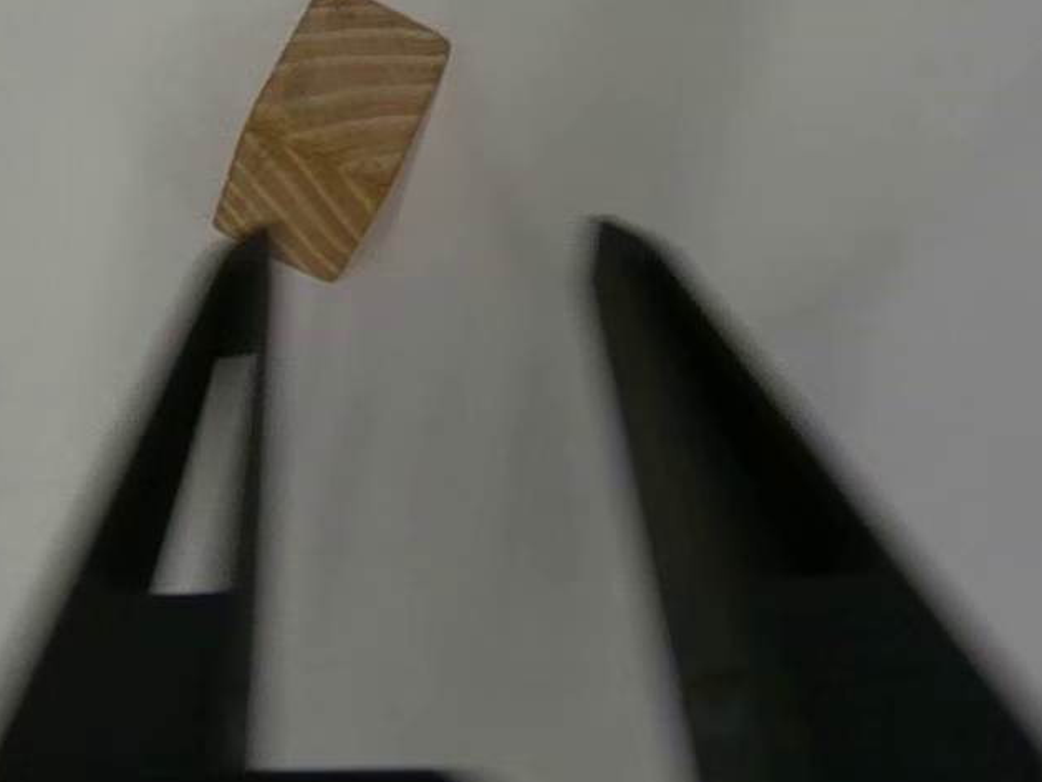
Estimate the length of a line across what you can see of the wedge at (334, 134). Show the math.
Physical size ≈ 2.6 cm
Endpoints: (257, 96), (403, 169)
Size in the image = √((403 - 257)² + (169 - 96)²) = 163 px
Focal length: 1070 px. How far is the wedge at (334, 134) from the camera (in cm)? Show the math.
Distance = focal length · physical size / size in the image = 1070 · 2.6 / 163 = 17.1 cm
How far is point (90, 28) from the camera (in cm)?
18.6
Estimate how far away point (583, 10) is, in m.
0.18
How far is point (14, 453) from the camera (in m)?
0.21
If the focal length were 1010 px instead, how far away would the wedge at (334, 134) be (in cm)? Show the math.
Distance = focal length · physical size / size in the image = 1010 · 2.6 / 163 = 16.1 cm
